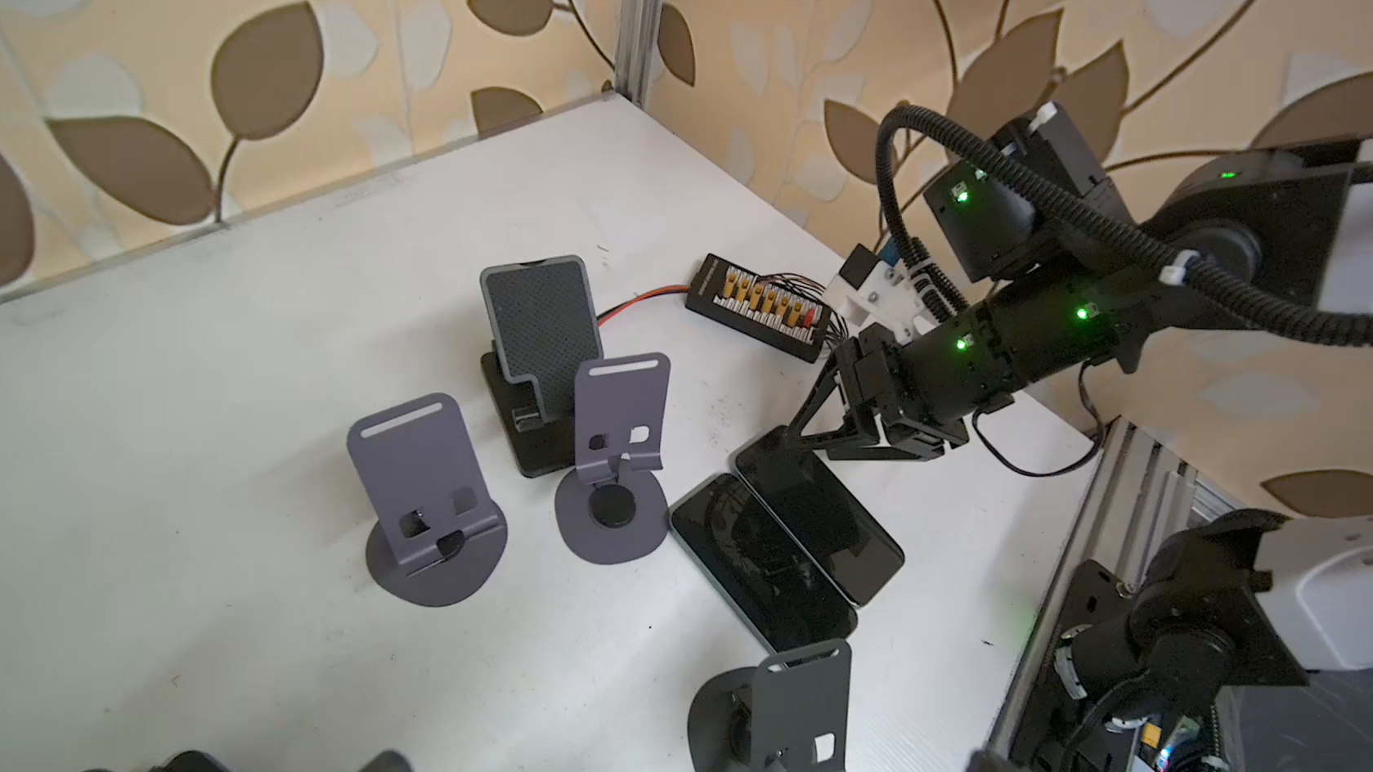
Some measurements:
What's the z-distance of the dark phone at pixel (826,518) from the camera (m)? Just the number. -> 0.442
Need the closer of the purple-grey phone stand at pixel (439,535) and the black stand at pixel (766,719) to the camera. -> black stand
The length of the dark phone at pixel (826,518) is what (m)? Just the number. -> 0.146
